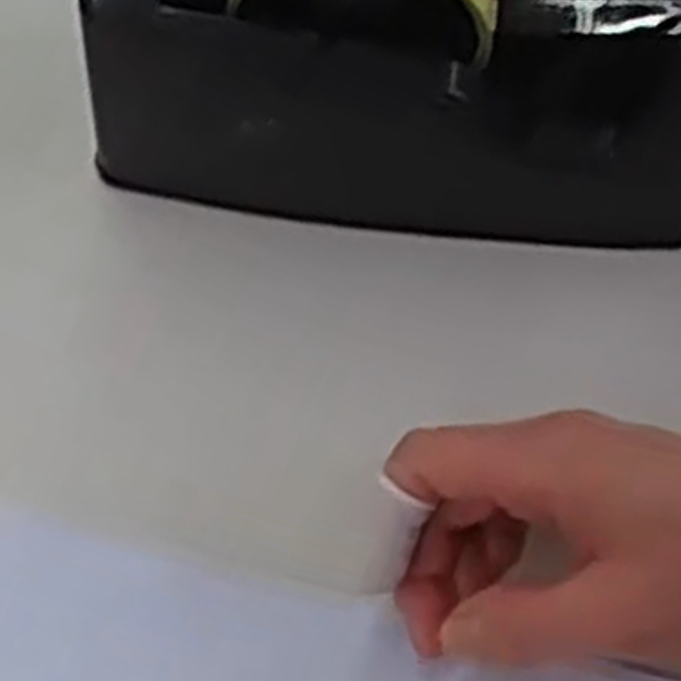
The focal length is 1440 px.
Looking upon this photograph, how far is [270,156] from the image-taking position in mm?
460

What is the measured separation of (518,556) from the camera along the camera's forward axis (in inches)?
17.06

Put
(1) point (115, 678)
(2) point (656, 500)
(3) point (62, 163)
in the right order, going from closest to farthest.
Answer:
(2) point (656, 500) → (1) point (115, 678) → (3) point (62, 163)

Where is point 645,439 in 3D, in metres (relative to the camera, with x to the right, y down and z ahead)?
(0.083, 0.026, 0.399)

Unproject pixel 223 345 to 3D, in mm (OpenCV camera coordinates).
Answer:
(-39, 1, 480)

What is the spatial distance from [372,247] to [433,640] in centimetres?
13.5

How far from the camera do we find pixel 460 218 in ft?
1.578

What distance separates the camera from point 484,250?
48.9cm

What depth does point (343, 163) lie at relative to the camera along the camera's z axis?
1.505 feet

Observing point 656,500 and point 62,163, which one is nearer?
point 656,500

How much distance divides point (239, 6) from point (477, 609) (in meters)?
0.188

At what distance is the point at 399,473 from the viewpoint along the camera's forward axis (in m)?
0.400

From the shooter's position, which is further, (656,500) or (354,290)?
(354,290)

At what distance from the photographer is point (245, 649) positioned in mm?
442

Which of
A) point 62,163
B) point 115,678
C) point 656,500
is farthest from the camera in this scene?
point 62,163

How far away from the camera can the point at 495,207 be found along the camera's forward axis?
0.474 m

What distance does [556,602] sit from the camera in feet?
1.276

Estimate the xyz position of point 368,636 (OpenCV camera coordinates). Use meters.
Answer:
(0.008, 0.088, 0.442)

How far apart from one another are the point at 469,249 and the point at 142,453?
0.129 metres

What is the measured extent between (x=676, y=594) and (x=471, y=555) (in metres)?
0.069

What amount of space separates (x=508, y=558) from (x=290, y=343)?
10.4 centimetres

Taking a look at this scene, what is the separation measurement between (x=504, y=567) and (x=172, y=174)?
169 millimetres
